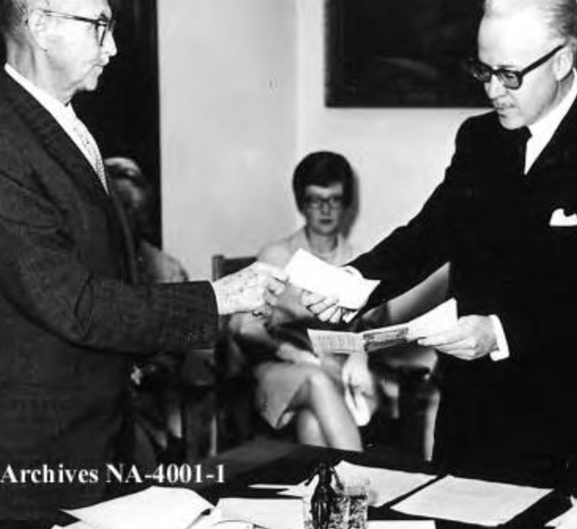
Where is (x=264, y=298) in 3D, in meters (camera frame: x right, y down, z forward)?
(-0.06, 0.08, 2.53)

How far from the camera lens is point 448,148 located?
4.79 m

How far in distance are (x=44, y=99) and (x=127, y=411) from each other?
0.75 m

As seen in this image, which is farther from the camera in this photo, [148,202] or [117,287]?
[148,202]

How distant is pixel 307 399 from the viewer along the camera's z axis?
422 cm

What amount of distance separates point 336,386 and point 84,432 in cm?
206

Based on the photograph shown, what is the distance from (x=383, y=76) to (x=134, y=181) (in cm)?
137

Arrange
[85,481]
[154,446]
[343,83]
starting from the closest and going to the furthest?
[85,481], [154,446], [343,83]

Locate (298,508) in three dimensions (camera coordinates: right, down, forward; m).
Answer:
(0.02, 0.47, 2.01)

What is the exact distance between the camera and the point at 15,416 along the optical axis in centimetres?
221

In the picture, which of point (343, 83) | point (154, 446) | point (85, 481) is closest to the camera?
point (85, 481)

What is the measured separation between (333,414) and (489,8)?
2059mm

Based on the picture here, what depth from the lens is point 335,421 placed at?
416 centimetres

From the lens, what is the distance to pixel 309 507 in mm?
1803

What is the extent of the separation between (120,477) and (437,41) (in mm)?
2981

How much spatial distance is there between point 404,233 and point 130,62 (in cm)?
165

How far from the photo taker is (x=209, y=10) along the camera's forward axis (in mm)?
4568

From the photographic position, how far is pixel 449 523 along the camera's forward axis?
1.93 m

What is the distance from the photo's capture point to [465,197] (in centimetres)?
283

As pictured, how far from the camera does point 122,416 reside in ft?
7.91

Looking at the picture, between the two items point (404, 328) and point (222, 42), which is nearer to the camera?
point (404, 328)

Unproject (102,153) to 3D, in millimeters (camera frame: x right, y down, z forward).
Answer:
(-715, -427, 3998)

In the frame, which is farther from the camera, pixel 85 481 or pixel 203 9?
pixel 203 9
